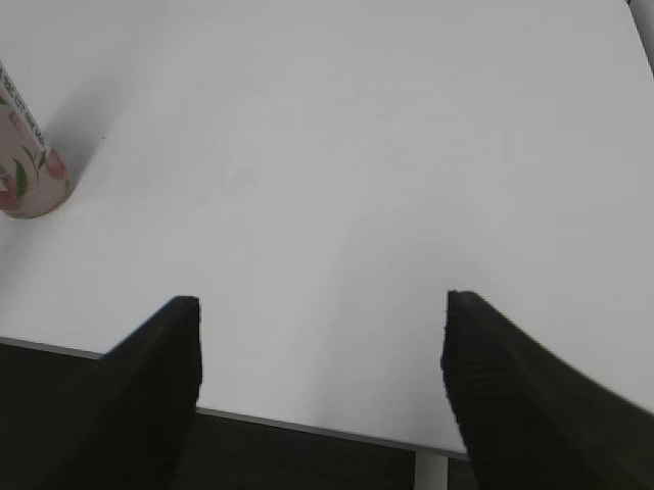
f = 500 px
Measured sideways from the fingers, the position of the bottle at pixel x=35, y=183 is 217 millimetres to the left.
Along where the gripper points, the separation between its tips and the bottle at pixel x=35, y=183 is 274 millimetres.
